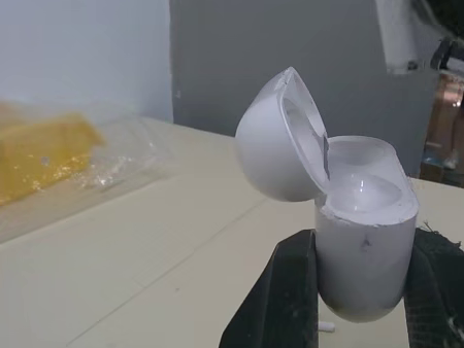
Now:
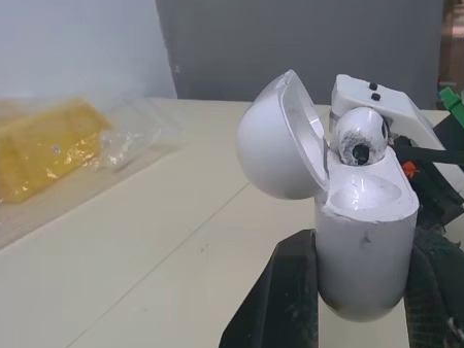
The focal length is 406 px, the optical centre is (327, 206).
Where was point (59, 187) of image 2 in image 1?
[41, 201]
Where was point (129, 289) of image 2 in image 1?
[101, 321]
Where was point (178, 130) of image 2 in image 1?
[171, 158]
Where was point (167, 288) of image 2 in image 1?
[141, 325]
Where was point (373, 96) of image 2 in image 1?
hidden
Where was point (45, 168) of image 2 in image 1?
[33, 180]
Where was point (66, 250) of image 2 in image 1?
[41, 270]
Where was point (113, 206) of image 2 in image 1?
[96, 229]
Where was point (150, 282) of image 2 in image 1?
[124, 316]
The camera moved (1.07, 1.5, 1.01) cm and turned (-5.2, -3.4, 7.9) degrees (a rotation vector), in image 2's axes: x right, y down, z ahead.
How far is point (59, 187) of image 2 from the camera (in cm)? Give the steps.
In image 1: (41, 201)
Lens distortion: too large to triangulate
Estimated depth ~ 42.4 cm
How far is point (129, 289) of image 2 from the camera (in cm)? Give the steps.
In image 1: (101, 321)
Lens distortion: small
With the camera's turn undone = (101, 321) rotated by (5.2, 3.4, -7.9) degrees = (151, 306)
Shift in x = 151 - 129 = 22 px
Pixels from centre = 151 - 327 = -176 px
Depth = (focal length * move right - pixels from centre * move ahead) / shift = (406 * 1.07 - (-176) * 1.01) / 22 = (434.42 - (-177.76)) / 22 = 612.18 / 22 = 27.8 cm
